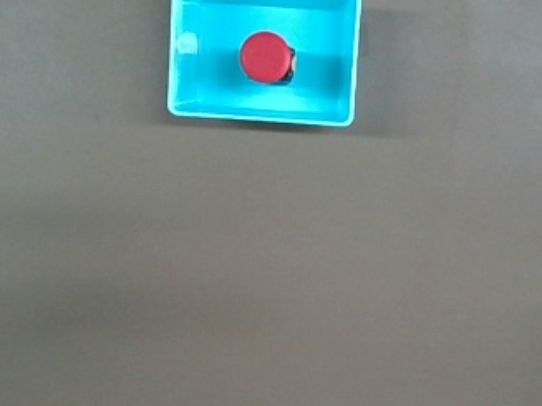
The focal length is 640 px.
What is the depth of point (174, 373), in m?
0.59
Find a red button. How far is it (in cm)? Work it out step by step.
Position in the image: (264, 52)
Edge pixels: (241, 57), (292, 57)
Apparent size = 292 - 241 = 51 px
Actual size: about 3.9 cm
Depth = focal length * actual size / apparent size = 640 * 3.9 / 51 = 48.9 cm
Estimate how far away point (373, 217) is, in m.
0.58
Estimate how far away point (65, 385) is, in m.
0.59
